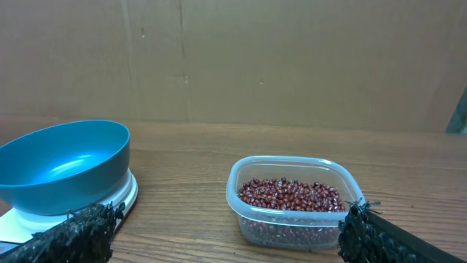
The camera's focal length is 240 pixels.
- the white scale at 22,223 distance from fingertips: 32.9 cm
- the round blue bowl at 63,163 sideways correction: 27.0 cm left
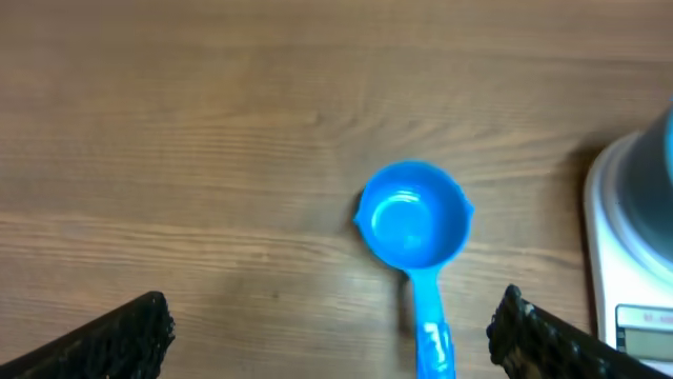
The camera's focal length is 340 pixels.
- the white scale at 629,273 distance from fingertips: 30.7 cm
- the small blue handled scoop at 414,212 sideways correction: 7.0 cm right
